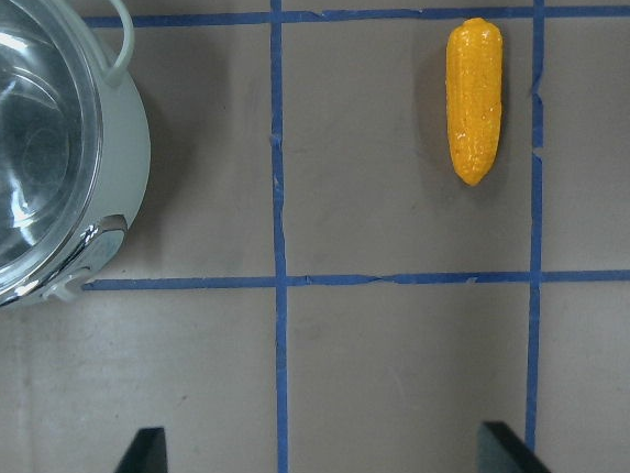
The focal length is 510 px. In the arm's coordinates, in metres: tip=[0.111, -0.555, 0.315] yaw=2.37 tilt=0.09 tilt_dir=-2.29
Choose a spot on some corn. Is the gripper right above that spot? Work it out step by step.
Corn: pixel (474, 47)
Going straight down, the gripper lands at: (296, 306)
Error right in the picture ≈ 0.149 m
Error up in the picture ≈ 0.216 m
Picture right, in the arm's axes = (cos(yaw), sin(yaw)) = (cos(2.37), sin(2.37)) = (-0.717, 0.697)
Picture up, in the arm's axes = (-sin(yaw), cos(yaw)) = (-0.697, -0.717)
Move = error right × picture right + error up × picture up = 0.149 × (-0.717, 0.697) + 0.216 × (-0.697, -0.717) = (-0.257, -0.051) m
Goal = tip + move = (0.111, -0.555) + (-0.257, -0.051) = (-0.146, -0.606) m
Distance to move = √((-0.257)² + (-0.051)²) = 0.262 m
Lined up (within 0.02 m)? 0.262 ≥ 0.02, so no
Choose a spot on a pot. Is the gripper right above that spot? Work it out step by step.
Pot: pixel (37, 128)
Going straight down, the gripper lands at: (296, 306)
Error right in the picture ≈ -0.204 m
Error up in the picture ≈ 0.157 m
Picture right, in the arm's axes = (cos(yaw), sin(yaw)) = (cos(2.37), sin(2.37)) = (-0.717, 0.697)
Picture up, in the arm's axes = (-sin(yaw), cos(yaw)) = (-0.697, -0.717)
Move = error right × picture right + error up × picture up = -0.204 × (-0.717, 0.697) + 0.157 × (-0.697, -0.717) = (0.037, -0.255) m
Goal = tip + move = (0.111, -0.555) + (0.037, -0.255) = (0.148, -0.810) m
Distance to move = √(0.037² + (-0.255)²) = 0.258 m
Lined up (within 0.02 m)? 0.258 ≥ 0.02, so no
